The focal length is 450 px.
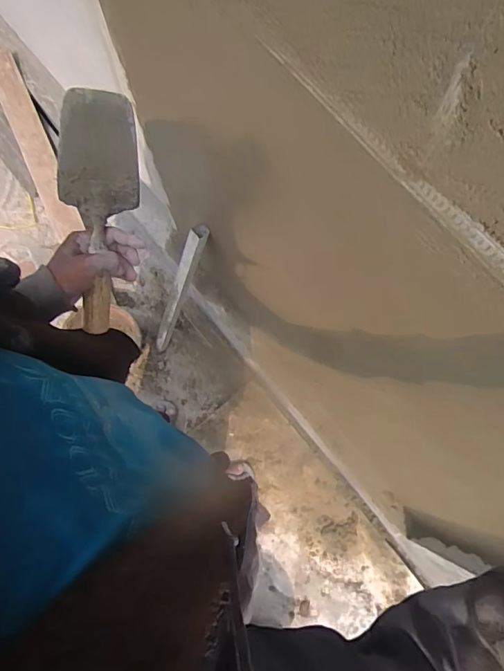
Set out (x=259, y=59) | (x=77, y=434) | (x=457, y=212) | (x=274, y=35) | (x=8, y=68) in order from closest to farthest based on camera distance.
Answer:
(x=77, y=434)
(x=457, y=212)
(x=274, y=35)
(x=259, y=59)
(x=8, y=68)

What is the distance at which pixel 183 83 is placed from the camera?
60.8 cm

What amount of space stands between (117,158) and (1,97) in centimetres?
122.5

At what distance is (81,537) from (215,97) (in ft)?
1.714

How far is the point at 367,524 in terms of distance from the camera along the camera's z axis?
1.234 metres

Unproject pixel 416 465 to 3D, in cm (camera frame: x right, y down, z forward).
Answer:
(38.9, 30.9, 106.6)

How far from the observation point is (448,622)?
28.8cm

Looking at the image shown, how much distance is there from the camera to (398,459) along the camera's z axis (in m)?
1.086

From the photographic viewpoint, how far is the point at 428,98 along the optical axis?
0.288 metres

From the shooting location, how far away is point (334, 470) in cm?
128.7

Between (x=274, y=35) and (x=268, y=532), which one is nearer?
(x=274, y=35)

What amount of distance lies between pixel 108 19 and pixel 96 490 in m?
0.652

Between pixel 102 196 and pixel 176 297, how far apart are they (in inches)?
23.89

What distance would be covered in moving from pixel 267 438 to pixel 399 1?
1.172m

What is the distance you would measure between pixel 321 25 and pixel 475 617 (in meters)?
0.413

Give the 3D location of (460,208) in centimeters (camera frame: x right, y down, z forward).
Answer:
(15.2, -9.2, 32.8)

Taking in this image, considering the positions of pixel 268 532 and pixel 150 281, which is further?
pixel 150 281

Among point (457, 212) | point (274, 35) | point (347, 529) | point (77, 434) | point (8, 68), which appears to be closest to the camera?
point (77, 434)

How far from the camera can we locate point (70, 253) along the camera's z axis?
1.714 feet

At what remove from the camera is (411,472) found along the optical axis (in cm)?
107.5

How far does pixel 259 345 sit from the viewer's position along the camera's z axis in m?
1.203

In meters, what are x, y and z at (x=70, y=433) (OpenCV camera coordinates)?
(-0.117, 0.063, 0.289)

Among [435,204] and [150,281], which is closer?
[435,204]
